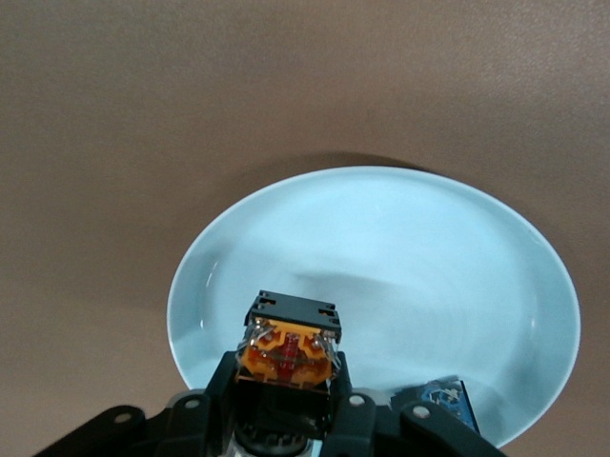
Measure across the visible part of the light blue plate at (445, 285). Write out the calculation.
Physical size ≈ 16.7 cm
Edge pixels: (184, 256), (578, 331)
Size in pixels = √((578 − 184)² + (331 − 256)²) = 401 px
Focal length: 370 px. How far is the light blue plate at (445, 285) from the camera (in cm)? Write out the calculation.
Depth = focal length × physical size ÷ size in pixels = 370 × 16.7 ÷ 401 = 15.4 cm
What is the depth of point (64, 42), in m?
0.14
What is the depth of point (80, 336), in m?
0.21
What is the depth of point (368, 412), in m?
0.11
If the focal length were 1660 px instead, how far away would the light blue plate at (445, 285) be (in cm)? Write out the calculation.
Depth = focal length × physical size ÷ size in pixels = 1660 × 16.7 ÷ 401 = 69.1 cm
